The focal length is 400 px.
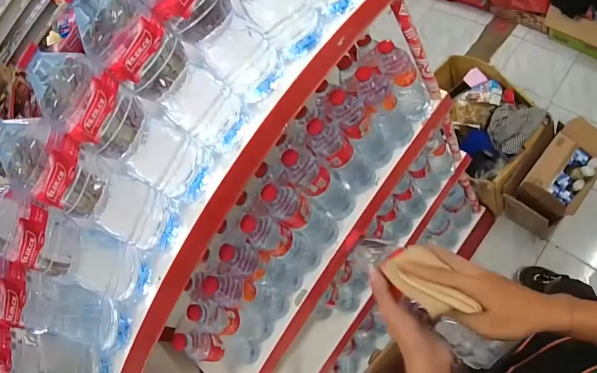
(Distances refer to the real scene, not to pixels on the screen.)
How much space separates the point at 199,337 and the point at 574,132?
1327 mm

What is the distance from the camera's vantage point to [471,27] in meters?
1.95

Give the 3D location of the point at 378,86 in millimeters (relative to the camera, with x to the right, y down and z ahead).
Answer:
(149, -193, 737)

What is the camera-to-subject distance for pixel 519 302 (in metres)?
0.35

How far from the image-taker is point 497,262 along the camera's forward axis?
1.38 metres

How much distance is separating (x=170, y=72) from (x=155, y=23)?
0.229ft

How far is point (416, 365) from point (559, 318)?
0.16 meters

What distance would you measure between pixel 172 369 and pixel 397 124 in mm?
809

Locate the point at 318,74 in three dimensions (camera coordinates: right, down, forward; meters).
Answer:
(0.024, -0.170, 0.589)

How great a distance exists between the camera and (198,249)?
567mm

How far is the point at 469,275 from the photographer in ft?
1.27

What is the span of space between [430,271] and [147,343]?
44.8 cm

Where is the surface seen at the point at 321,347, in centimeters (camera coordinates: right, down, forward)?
(5.0, 47.1, 110.6)

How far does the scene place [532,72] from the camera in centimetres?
161.8

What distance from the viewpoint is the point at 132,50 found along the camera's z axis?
1.349ft

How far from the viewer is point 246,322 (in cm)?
84.0

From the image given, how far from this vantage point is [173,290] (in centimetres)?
57.1
